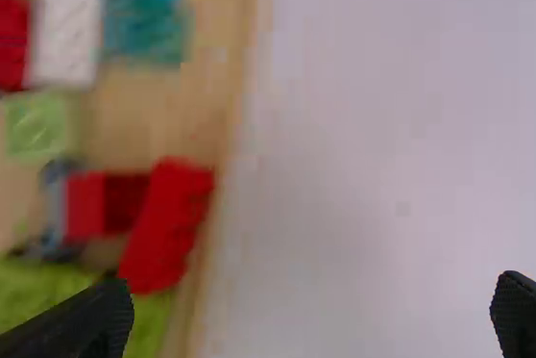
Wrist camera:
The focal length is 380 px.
**Width across the red block at (166, 227), please.
A) 1.8 centimetres
B) 3.3 centimetres
C) 0.9 centimetres
D) 6.1 centimetres**
B) 3.3 centimetres

**Actual length of the red block at (166, 227), please.
A) 4.7 centimetres
B) 6.6 centimetres
C) 3.3 centimetres**
B) 6.6 centimetres

**How far are the white block at (68, 5) and the red block at (166, 227) from each other?
A) 13.3 centimetres
B) 9.0 centimetres**
A) 13.3 centimetres

